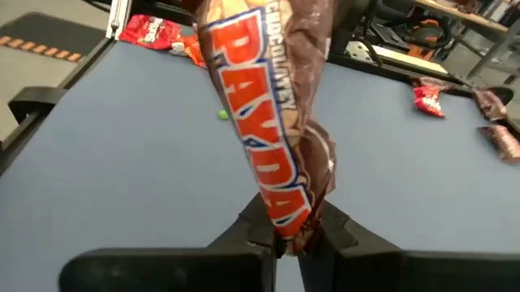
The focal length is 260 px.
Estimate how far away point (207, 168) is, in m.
0.25
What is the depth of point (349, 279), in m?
0.05
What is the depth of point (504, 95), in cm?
59.1
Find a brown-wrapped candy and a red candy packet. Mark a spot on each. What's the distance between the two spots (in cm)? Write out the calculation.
Brown-wrapped candy: pixel (264, 36), depth ≈ 5.6 cm
Red candy packet: pixel (152, 32), depth ≈ 38.2 cm
Offset in the image plane ≈ 21.6 cm
Depth offset = 38.2 - 5.6 = 32.6 cm
Straight-line distance = √(offset in the image plane² + depth offset²) = √(21.6² + 32.6²) = 39.1 cm
